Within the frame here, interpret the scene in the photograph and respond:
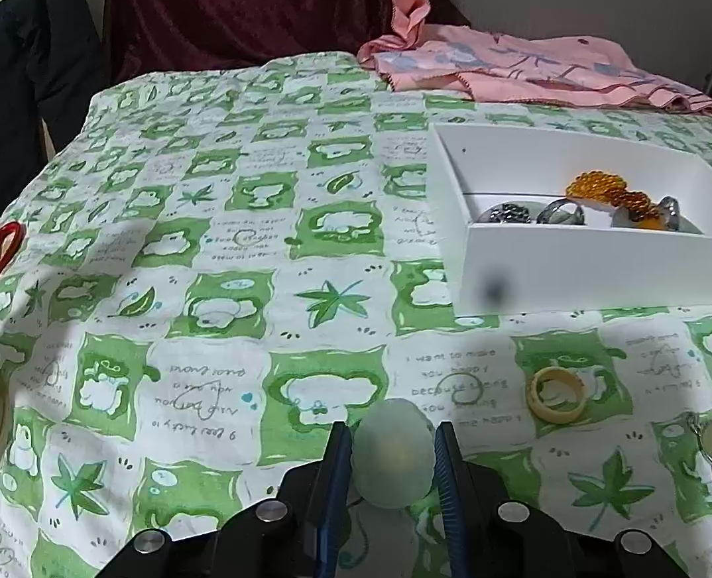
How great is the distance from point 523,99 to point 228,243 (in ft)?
0.993

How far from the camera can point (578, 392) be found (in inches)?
5.14

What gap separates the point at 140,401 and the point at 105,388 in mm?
21

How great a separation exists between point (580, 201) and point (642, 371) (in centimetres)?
12.0

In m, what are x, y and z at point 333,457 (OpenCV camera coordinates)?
(-0.006, 0.043, 0.099)

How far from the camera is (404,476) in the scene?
11.5 cm

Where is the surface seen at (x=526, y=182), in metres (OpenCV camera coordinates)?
(0.098, -0.064, 0.219)

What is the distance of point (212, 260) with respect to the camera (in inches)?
7.82

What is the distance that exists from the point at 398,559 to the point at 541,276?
0.114m

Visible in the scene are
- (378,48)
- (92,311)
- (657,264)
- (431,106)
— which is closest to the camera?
(657,264)

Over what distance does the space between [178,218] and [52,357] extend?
11.3cm

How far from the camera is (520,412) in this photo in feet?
0.423

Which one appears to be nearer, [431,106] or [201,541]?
[201,541]

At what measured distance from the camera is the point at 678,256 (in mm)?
135

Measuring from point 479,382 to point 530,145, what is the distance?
141mm

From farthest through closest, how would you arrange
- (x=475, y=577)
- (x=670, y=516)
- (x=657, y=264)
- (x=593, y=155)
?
1. (x=593, y=155)
2. (x=657, y=264)
3. (x=670, y=516)
4. (x=475, y=577)

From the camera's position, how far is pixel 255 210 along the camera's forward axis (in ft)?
0.750

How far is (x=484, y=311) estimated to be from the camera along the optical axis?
0.530 feet

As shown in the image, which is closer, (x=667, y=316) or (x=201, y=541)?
(x=201, y=541)

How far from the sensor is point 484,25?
0.639 metres

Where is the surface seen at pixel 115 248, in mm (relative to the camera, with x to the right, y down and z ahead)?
(-148, -28, 219)

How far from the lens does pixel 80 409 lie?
0.454 feet

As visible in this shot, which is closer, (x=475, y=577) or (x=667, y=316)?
(x=475, y=577)
